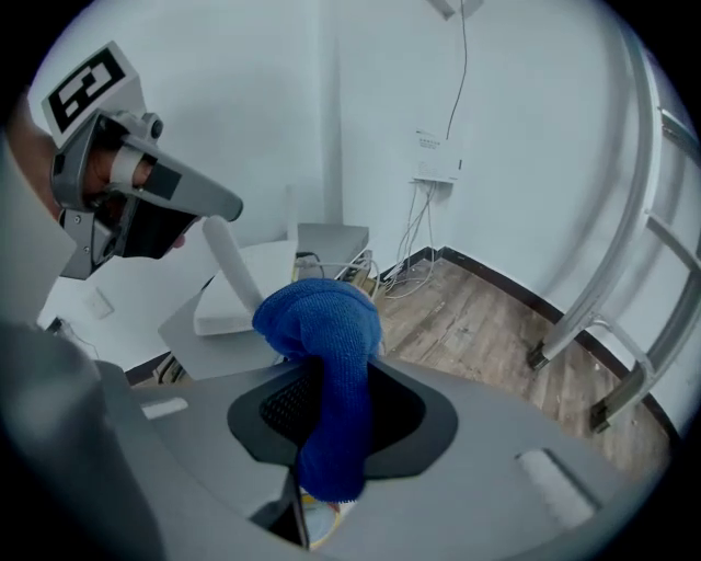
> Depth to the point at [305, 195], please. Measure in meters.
0.504 m
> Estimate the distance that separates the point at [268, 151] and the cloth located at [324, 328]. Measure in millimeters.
519 mm
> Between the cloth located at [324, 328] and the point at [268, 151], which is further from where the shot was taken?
The point at [268, 151]
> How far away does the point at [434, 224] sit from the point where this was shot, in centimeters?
82.5 cm
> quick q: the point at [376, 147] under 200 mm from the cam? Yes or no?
No
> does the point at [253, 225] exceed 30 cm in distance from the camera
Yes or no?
Yes
